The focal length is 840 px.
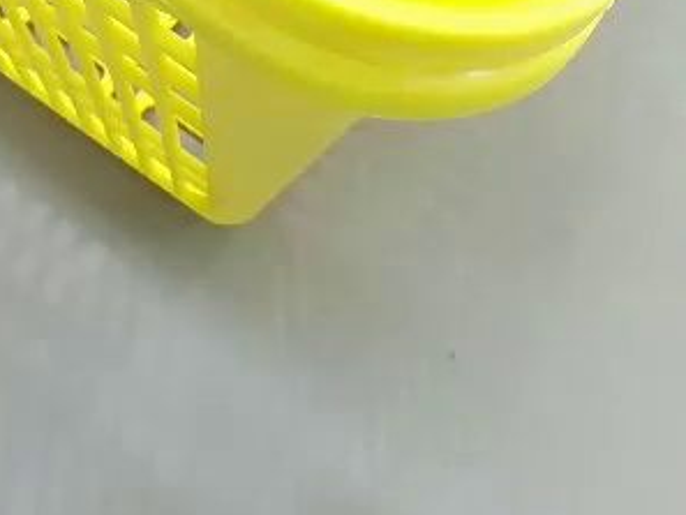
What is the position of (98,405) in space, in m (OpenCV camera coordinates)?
(-0.073, 0.044, 0.242)

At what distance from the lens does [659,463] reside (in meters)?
0.276

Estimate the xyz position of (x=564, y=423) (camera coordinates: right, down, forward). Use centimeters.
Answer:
(7.5, 5.5, 27.2)

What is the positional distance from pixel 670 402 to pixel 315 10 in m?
0.252

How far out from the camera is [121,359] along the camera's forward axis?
24.7cm

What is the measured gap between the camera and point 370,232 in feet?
0.901

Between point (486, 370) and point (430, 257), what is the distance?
41 millimetres

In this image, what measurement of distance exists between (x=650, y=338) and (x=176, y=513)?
174mm

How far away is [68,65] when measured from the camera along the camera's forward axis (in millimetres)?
194

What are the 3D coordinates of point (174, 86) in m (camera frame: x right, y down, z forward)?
(-0.032, -0.033, 0.157)

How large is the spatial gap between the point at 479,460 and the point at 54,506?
134 mm

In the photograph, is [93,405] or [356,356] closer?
[93,405]

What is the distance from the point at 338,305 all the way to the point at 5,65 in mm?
129

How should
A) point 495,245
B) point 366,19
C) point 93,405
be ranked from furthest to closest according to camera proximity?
point 495,245
point 93,405
point 366,19

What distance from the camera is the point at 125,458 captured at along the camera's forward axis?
23.9cm

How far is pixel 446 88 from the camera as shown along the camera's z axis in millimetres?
81

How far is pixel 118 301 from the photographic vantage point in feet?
0.824

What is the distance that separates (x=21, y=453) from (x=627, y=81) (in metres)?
0.258

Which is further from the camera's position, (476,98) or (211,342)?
(211,342)

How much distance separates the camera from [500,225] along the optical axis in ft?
0.936

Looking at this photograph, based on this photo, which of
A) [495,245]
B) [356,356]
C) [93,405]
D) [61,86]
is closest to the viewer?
[61,86]

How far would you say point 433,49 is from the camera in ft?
0.249
